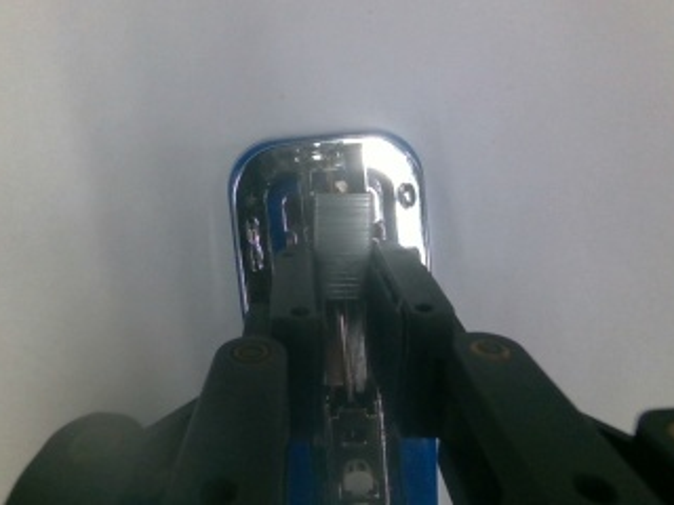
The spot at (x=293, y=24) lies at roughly 138 mm from the camera.
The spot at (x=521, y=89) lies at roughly 145 mm from the camera.
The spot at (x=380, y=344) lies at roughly 88 mm from the camera.
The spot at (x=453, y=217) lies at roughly 147 mm from the camera.
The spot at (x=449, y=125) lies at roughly 144 mm from the camera.
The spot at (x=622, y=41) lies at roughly 145 mm from the camera.
